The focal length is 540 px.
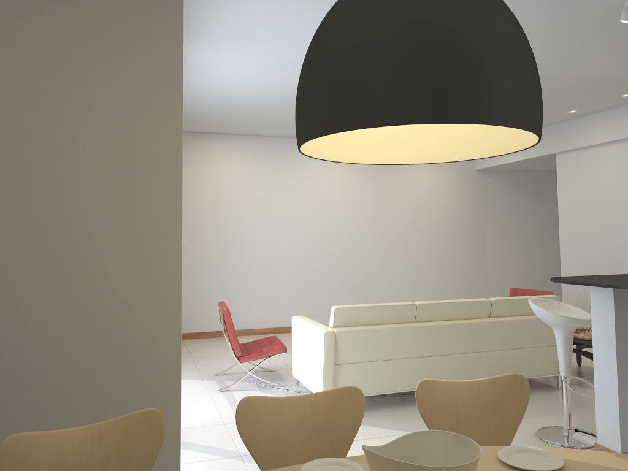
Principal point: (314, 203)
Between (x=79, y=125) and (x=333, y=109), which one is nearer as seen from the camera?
(x=333, y=109)

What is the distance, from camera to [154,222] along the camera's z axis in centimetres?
263

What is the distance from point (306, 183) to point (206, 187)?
5.40 feet

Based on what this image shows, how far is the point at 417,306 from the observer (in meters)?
4.80

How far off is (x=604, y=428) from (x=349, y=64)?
3.57 m

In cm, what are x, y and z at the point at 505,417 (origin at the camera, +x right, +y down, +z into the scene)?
(81, 90, 230)

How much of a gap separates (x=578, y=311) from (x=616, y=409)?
82 cm

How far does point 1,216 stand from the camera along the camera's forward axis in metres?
2.42

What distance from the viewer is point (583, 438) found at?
3.88 metres

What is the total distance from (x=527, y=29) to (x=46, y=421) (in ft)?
14.2

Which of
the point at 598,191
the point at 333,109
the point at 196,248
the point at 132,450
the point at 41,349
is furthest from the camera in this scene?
the point at 196,248

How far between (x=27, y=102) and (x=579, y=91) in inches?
235

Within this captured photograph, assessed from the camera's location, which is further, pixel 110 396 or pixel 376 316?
pixel 376 316

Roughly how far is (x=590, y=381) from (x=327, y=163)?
5090mm

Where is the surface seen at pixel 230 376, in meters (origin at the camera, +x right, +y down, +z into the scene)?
(-0.91, 1.90, 5.94)

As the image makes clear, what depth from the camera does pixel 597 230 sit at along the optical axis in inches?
296

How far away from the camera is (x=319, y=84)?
1185 mm

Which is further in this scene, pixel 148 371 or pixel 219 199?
pixel 219 199

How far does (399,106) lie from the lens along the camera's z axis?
1.07 m

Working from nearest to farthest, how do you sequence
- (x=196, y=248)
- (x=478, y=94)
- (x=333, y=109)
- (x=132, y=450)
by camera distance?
(x=478, y=94) < (x=333, y=109) < (x=132, y=450) < (x=196, y=248)

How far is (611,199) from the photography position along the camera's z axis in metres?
7.30

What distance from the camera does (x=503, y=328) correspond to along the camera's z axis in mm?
5007

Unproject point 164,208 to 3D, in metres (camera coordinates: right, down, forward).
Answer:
(-0.73, 0.02, 2.64)
